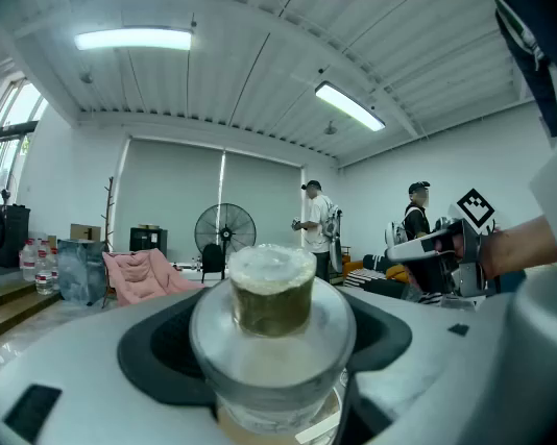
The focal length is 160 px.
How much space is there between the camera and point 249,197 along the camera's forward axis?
2.986 meters

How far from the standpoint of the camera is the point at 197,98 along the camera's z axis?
69.28 inches

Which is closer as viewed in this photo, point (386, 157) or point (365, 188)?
point (386, 157)

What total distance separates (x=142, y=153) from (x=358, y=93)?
11.679 feet

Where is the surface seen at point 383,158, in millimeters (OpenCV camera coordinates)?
(2272, -1339, 2905)

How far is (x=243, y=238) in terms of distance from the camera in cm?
208.1

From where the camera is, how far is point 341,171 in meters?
3.894

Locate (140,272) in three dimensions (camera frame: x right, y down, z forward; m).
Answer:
(-1.221, 0.467, 1.097)

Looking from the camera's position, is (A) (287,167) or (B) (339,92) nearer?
(B) (339,92)

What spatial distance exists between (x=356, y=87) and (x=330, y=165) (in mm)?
2239

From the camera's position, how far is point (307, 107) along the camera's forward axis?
2.061 metres

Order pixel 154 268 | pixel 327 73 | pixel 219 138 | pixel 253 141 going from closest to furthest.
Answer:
1. pixel 154 268
2. pixel 327 73
3. pixel 219 138
4. pixel 253 141

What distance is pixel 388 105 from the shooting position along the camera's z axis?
1.576 metres

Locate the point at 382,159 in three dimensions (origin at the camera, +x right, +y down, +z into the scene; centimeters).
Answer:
(226.1, -132.4, 293.1)

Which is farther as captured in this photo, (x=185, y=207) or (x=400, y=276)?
(x=185, y=207)

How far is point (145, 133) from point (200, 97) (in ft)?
3.911

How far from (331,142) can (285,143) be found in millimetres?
982

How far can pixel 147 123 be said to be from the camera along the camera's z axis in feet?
6.204

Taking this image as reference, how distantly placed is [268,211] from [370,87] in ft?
8.568

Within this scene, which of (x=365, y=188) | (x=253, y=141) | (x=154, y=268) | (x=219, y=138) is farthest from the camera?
(x=365, y=188)

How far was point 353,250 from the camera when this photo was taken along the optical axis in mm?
3498

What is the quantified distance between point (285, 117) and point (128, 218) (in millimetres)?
3104

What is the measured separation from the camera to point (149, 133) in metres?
1.964
